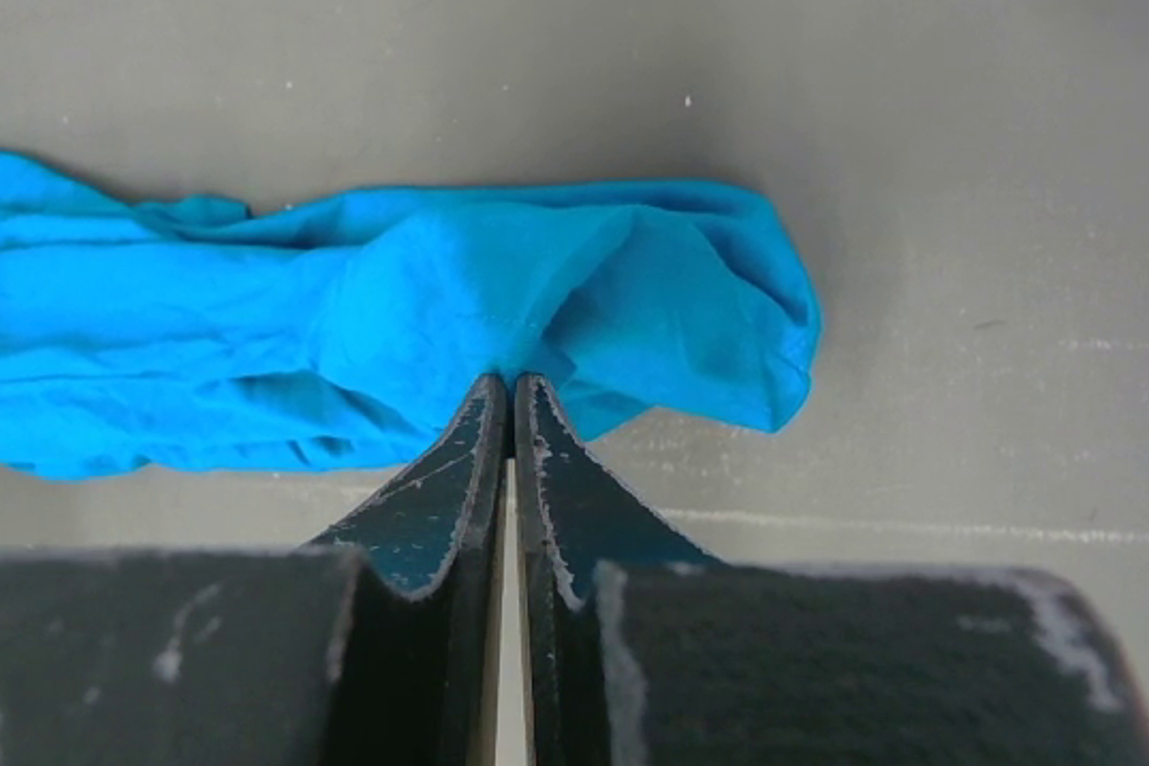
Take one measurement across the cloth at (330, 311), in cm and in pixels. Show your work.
Actual span ≈ 10.6 cm
Opposite edges: (323, 467), (337, 195)
Span in pixels = √((337 − 323)² + (467 − 195)²) = 272 px
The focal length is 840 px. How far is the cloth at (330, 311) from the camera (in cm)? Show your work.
Distance = focal length × actual span / span in pixels = 840 × 10.6 / 272 = 32.7 cm
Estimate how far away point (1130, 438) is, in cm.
24.7
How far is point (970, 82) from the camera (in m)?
0.253
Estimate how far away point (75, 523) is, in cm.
41.1
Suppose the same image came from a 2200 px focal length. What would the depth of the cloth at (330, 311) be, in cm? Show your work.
Distance = focal length × actual span / span in pixels = 2200 × 10.6 / 272 = 85.7 cm
